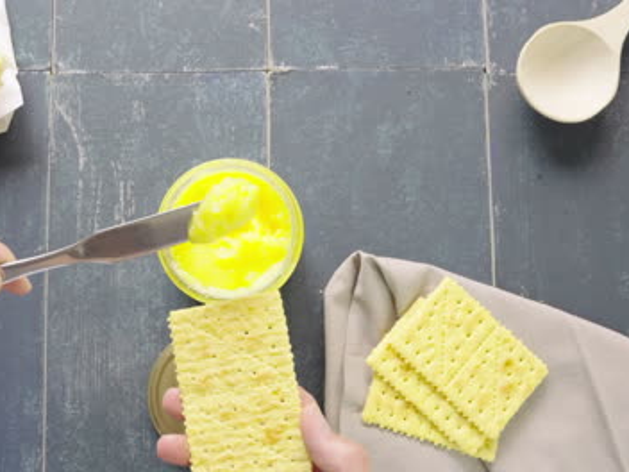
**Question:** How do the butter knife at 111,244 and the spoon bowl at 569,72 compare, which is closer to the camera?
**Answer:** That's the butter knife.

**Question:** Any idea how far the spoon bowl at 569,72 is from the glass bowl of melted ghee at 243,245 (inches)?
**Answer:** approx 9.2 inches

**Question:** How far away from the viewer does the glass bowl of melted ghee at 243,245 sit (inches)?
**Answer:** It's roughly 26.7 inches from the lens.

